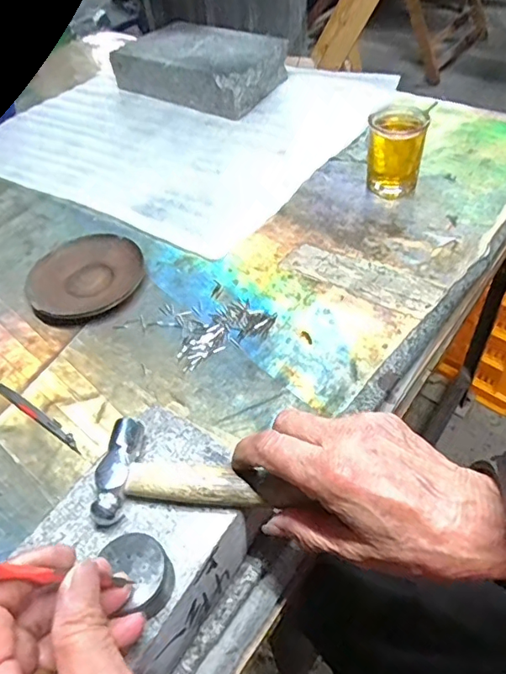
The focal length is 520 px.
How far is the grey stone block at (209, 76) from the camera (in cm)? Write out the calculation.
Edges: (110, 53), (283, 81)
Actual size ≈ 27.2 cm
Size in pixels = √((283 − 110)² + (81 − 53)²) = 175 px
Distance = focal length × actual size ÷ size in pixels = 520 × 27.2 ÷ 175 = 80.8 cm
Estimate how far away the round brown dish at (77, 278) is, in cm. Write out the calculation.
Edges: (28, 302), (141, 251)
Actual size ≈ 12.5 cm
Size in pixels = √((141 − 28)² + (302 − 251)²) = 124 px
Distance = focal length × actual size ÷ size in pixels = 520 × 12.5 ÷ 124 = 52.4 cm
